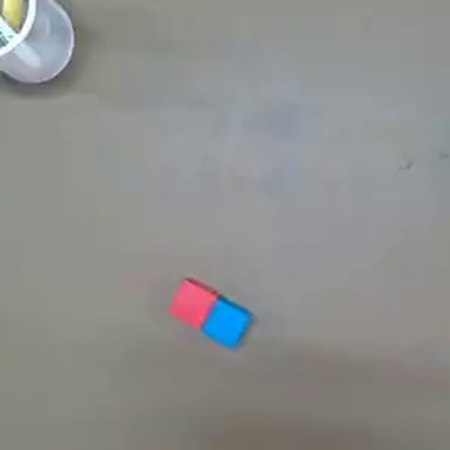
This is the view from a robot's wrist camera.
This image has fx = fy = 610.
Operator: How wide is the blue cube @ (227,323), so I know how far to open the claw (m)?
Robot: 0.036
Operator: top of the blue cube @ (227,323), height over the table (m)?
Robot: 0.038
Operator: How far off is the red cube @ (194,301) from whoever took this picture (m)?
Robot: 0.566
